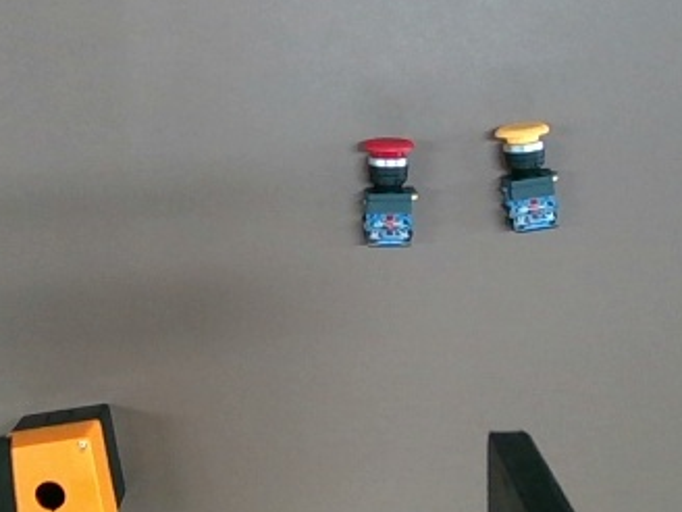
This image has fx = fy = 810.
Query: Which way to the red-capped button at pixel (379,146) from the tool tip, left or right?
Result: Right.
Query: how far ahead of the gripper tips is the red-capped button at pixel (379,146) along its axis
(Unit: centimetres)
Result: 42.8 cm.
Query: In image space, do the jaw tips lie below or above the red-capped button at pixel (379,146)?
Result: Below.
